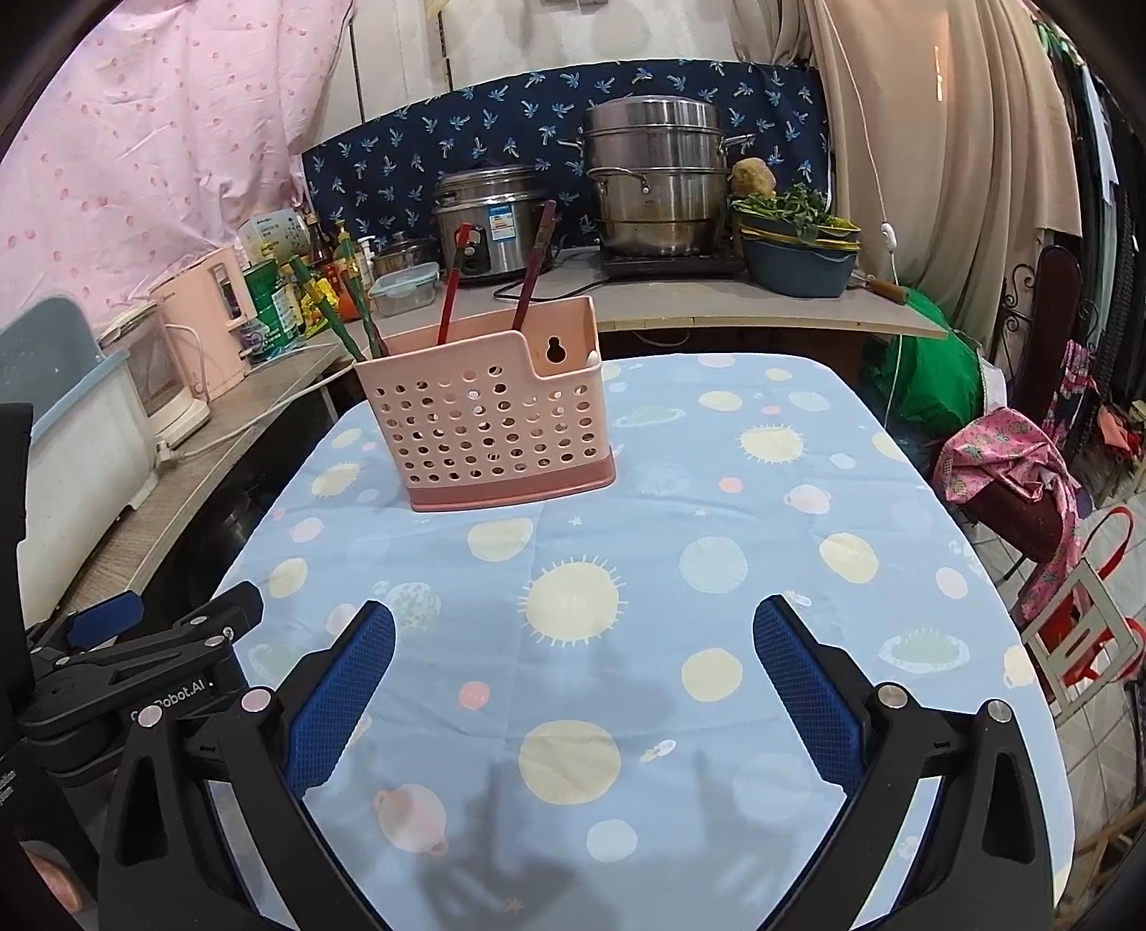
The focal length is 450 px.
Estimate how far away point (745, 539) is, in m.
0.302
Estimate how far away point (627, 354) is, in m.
0.658
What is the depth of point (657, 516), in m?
0.332
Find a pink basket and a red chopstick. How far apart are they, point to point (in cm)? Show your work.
Pink basket: pixel (491, 418), depth ≈ 32.5 cm
Red chopstick: pixel (463, 230), depth ≈ 29.6 cm
Difference in the image plane ≈ 14.9 cm
Depth difference = 32.5 − 29.6 = 2.9 cm
Distance = √(difference in the image plane² + depth difference²) = √(14.9² + 2.9²) = 15.2 cm
